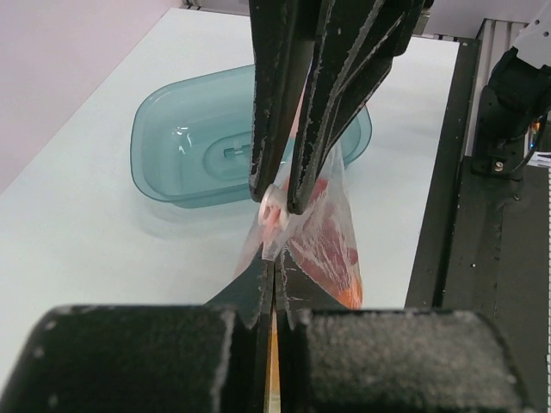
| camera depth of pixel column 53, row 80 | 64.0 centimetres |
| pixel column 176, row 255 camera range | 50.1 centimetres |
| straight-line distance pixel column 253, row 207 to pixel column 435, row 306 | 29.0 centimetres |
